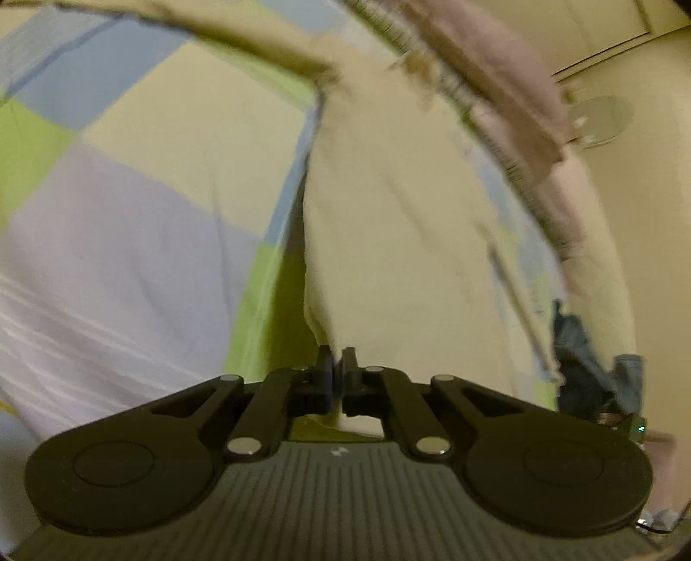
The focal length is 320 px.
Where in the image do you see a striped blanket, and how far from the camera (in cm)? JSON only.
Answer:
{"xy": [510, 108], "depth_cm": 64.9}

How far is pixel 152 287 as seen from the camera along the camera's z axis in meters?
0.155

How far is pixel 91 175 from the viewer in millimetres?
140

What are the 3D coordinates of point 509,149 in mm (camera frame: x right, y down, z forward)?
(454, -354, 741)

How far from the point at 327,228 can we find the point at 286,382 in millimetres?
167

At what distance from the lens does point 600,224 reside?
1.037 meters

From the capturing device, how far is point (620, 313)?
86.3cm

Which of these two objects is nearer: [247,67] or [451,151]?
[247,67]

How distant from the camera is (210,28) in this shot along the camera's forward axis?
8.73 inches

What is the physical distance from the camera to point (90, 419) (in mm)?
110

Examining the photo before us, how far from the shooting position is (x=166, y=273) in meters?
0.162

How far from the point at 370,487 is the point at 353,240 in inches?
8.78

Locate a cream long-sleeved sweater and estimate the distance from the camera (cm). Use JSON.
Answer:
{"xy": [388, 207], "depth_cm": 31.4}

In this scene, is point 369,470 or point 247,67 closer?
point 369,470

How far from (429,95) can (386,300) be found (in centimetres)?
42.1

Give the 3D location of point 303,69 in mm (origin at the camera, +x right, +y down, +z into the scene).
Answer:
(-39, -231, 302)

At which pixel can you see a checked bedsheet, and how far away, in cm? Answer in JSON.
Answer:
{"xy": [129, 241], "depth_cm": 15.1}

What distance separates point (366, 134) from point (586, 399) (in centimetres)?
78.9

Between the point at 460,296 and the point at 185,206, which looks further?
the point at 460,296

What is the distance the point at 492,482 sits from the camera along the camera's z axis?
47mm
